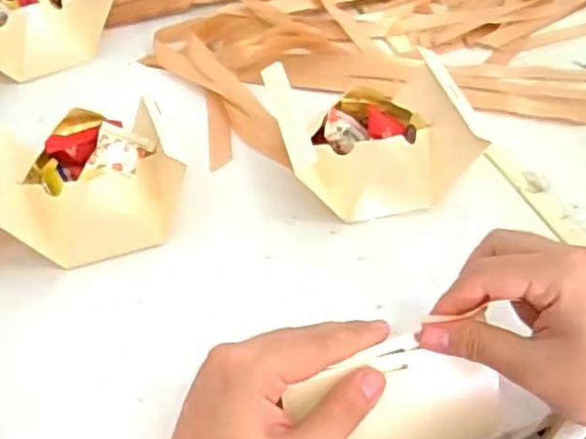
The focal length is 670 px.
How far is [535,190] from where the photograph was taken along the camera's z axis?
551mm

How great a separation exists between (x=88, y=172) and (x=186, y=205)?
0.082m

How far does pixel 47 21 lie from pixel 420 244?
0.415 meters

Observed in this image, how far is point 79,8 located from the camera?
66.9 centimetres

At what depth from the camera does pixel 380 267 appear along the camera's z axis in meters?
0.493

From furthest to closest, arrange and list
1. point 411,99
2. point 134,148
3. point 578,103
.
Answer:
point 578,103
point 411,99
point 134,148

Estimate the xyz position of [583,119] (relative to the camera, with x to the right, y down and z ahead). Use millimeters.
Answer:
(281, -97, 634)

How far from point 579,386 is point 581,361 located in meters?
0.013

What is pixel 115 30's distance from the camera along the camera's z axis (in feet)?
2.275

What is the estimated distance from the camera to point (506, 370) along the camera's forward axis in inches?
13.78

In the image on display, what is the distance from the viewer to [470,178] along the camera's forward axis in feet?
1.824

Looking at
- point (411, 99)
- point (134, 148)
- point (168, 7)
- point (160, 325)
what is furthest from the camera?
point (168, 7)

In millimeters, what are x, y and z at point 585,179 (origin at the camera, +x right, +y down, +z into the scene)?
(254, -35, 566)

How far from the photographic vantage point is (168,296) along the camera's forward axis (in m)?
0.480

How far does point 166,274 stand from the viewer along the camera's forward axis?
1.625 feet

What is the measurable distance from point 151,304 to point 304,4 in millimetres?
397

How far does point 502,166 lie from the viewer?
570 mm

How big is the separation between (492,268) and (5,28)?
0.508 m

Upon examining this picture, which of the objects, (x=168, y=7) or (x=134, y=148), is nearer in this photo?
(x=134, y=148)

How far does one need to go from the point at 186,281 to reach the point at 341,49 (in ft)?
1.010

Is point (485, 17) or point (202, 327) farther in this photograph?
point (485, 17)

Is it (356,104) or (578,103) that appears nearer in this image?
(356,104)

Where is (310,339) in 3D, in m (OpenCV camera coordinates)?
(0.010, 0.066, 0.361)
